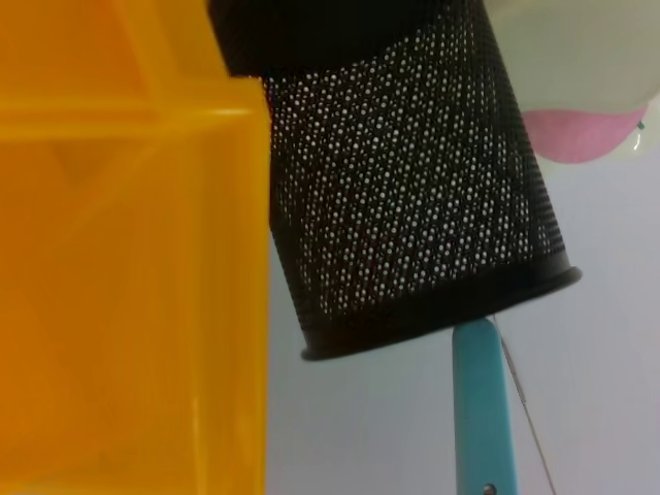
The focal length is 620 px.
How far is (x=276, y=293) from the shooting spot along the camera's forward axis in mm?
362

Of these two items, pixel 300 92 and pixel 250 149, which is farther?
pixel 300 92

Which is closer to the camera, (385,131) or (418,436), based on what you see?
(385,131)

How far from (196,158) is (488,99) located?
95 mm

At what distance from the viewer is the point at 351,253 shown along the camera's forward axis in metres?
0.155

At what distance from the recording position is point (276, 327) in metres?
0.357

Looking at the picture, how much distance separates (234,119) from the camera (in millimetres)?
88

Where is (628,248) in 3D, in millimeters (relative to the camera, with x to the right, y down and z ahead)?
(267, -1, 578)

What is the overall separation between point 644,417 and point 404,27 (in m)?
0.481

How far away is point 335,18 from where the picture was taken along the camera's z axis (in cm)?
15.5

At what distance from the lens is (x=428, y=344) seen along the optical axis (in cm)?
41.7

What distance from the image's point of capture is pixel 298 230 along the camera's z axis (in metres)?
0.164

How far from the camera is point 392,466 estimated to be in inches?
14.88

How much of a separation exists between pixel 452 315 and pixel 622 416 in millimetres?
434

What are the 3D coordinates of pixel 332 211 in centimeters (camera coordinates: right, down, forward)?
(-0.1, -0.9, 15.6)

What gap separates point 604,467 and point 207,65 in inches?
19.35

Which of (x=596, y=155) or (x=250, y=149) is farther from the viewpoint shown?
(x=596, y=155)
